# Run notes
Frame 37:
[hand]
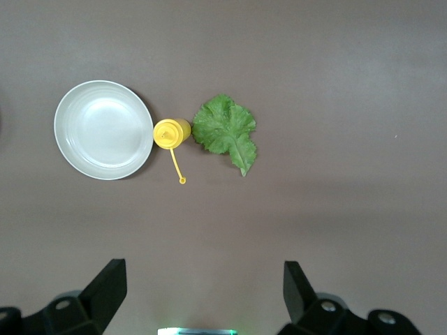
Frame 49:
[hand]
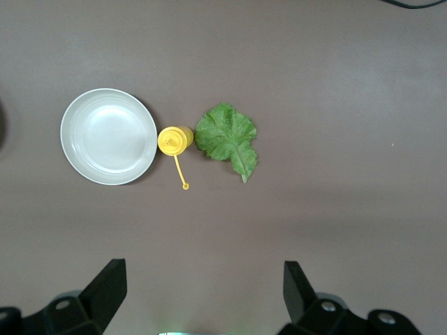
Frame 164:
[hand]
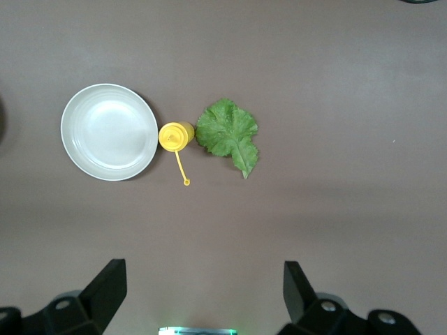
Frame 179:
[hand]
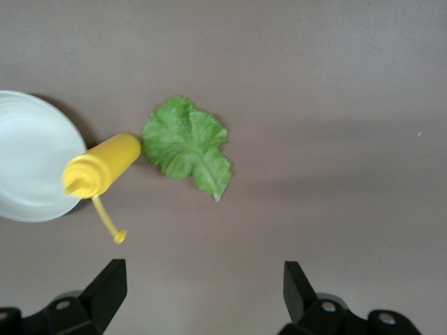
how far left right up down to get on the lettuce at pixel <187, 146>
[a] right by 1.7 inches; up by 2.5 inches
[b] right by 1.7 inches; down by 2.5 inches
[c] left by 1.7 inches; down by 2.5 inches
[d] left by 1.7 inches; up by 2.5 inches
[d]
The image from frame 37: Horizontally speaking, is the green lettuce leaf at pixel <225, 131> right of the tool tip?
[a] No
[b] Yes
[b]
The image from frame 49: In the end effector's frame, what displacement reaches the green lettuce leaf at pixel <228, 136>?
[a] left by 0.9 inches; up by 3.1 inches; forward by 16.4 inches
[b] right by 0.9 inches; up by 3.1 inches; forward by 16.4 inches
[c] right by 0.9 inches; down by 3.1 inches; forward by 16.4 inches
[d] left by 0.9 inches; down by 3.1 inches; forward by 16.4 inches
[b]
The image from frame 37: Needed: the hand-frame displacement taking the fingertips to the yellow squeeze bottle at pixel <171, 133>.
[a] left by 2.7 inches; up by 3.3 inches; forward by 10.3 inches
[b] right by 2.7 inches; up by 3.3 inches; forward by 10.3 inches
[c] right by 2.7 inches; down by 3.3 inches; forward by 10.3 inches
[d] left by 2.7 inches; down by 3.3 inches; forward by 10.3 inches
[a]
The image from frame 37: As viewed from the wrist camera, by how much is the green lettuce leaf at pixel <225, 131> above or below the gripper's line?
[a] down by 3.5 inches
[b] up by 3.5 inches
[b]
